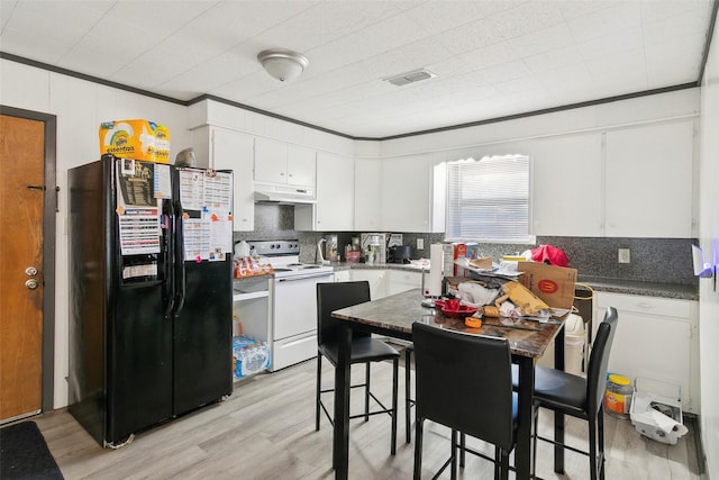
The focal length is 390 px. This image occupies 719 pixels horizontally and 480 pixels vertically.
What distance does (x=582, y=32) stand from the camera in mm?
2176

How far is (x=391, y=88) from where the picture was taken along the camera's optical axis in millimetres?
3100

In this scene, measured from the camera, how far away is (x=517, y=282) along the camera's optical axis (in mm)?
1928

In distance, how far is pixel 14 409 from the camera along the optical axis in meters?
2.61

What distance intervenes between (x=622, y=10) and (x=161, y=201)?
278 cm

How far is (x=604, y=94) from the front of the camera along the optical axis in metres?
3.17

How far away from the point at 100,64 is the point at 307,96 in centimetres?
147

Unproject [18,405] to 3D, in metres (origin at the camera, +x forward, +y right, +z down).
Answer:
(2.63, -2.29, 1.11)

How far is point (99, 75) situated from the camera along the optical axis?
9.47ft

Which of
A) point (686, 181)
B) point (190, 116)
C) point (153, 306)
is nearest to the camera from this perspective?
point (153, 306)

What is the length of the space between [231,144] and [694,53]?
337 centimetres

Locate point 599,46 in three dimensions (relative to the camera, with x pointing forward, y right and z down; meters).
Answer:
(2.34, 1.44, -1.16)

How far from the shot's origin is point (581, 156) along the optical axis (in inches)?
134

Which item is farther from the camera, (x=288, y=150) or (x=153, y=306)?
(x=288, y=150)

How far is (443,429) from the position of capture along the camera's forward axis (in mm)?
2561

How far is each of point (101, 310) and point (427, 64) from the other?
8.48ft

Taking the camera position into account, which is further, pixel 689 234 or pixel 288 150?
pixel 288 150

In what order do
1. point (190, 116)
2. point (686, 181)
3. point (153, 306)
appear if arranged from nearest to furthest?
point (153, 306), point (686, 181), point (190, 116)

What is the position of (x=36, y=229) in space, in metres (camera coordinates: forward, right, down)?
(2.66, -2.20, -0.07)

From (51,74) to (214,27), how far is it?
142cm

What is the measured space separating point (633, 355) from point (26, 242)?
4.36 m

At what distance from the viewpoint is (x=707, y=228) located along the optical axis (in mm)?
2047

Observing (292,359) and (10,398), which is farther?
(292,359)
